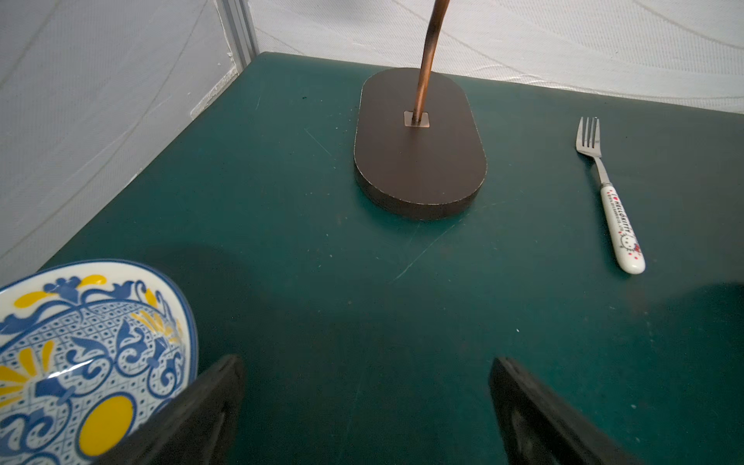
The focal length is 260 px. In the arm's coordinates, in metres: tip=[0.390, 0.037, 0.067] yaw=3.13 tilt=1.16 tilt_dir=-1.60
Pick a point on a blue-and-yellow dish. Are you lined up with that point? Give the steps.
Blue-and-yellow dish: at (80, 342)
Going straight down, the gripper lands at: (365, 401)
Gap right in the picture: about -0.152 m
Gap up in the picture: about 0.023 m
Picture right, in the arm's axes = (cos(yaw), sin(yaw)) = (cos(3.13), sin(3.13)) = (-1.000, 0.012)
Picture up, in the arm's axes = (-sin(yaw), cos(yaw)) = (-0.012, -1.000)
Move = gap right * picture right + gap up * picture up = -0.152 * (-1.000, 0.012) + 0.023 * (-0.012, -1.000) = (0.152, -0.025) m
Target = tip + move = (0.390, 0.037) + (0.152, -0.025) = (0.542, 0.012) m
Distance to move = sqrt(0.152^2 + (-0.025)^2) = 0.154 m
Lined up (within 0.02 m)? 0.154 >= 0.02, so no
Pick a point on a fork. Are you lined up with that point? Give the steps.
Fork: at (612, 208)
Going straight down, the gripper lands at: (365, 401)
Gap right in the picture: about 0.211 m
Gap up in the picture: about 0.130 m
Picture right, in the arm's axes = (cos(yaw), sin(yaw)) = (cos(3.13), sin(3.13)) = (-1.000, 0.012)
Picture up, in the arm's axes = (-sin(yaw), cos(yaw)) = (-0.012, -1.000)
Move = gap right * picture right + gap up * picture up = 0.211 * (-1.000, 0.012) + 0.130 * (-0.012, -1.000) = (-0.213, -0.127) m
Target = tip + move = (0.390, 0.037) + (-0.213, -0.127) = (0.177, -0.090) m
Distance to move = sqrt((-0.213)^2 + (-0.127)^2) = 0.248 m
Lined up (within 0.02 m)? 0.248 >= 0.02, so no
